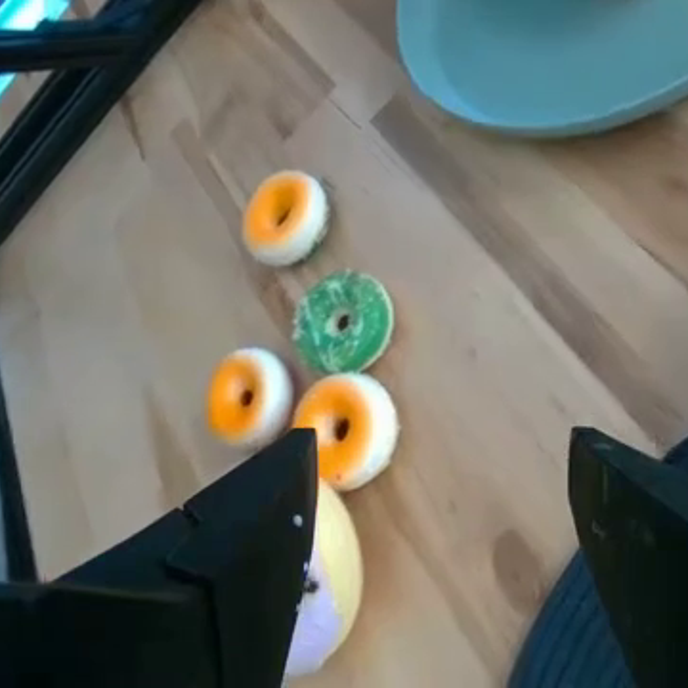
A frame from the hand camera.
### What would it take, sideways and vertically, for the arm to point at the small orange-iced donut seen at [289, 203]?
left 6.3 centimetres / up 1.2 centimetres

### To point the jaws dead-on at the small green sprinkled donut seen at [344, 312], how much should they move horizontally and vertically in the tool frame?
left 3.1 centimetres / down 2.9 centimetres

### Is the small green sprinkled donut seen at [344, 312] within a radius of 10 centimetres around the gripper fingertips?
no

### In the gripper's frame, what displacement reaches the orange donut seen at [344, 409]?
left 3.0 centimetres / down 6.1 centimetres / forward 13.9 centimetres

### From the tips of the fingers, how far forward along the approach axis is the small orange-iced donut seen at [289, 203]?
roughly 22.9 centimetres

